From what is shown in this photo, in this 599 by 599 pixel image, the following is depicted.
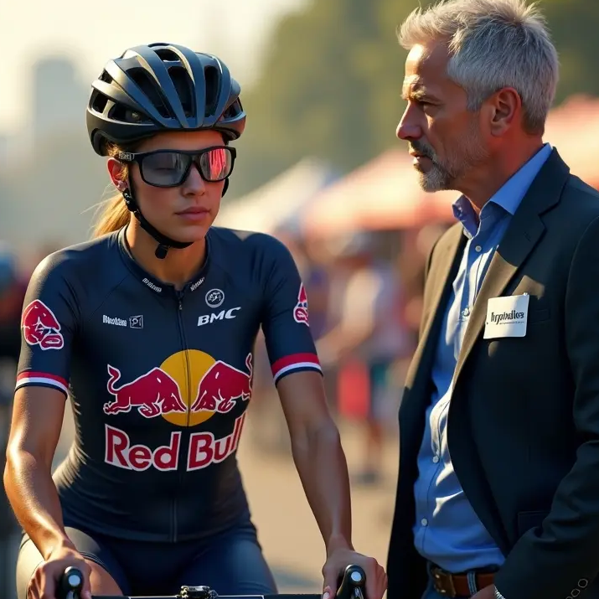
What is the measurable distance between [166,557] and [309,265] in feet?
86.3

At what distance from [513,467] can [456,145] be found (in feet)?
3.03

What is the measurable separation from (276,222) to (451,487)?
4913 centimetres

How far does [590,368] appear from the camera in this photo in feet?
20.6

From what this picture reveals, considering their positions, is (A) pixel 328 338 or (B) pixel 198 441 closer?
(B) pixel 198 441

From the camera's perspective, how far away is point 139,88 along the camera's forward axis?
7.26 meters

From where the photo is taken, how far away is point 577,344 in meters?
6.34

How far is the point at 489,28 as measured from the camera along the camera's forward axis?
7.03m

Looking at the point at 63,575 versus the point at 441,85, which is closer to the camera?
the point at 63,575

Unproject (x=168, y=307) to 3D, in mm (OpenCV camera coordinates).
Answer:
(-331, 19, 7323)

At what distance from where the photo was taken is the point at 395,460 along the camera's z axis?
30.5m

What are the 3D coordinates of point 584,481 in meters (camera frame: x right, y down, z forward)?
(0.62, 0.39, 6.26)

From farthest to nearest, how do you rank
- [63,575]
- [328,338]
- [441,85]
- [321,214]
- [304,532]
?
[321,214]
[328,338]
[304,532]
[441,85]
[63,575]

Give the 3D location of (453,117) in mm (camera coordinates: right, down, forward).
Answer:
(380, -448, 7127)

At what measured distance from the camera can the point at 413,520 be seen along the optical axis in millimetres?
7524

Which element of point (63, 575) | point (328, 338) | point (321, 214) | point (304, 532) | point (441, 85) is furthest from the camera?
point (321, 214)

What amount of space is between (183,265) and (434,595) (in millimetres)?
1057

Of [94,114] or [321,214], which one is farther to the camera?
[321,214]

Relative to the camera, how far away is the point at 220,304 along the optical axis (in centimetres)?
740

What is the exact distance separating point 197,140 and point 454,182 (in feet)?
2.17

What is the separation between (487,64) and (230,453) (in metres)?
1.31

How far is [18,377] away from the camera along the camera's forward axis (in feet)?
22.6

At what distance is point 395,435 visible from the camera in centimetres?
3407
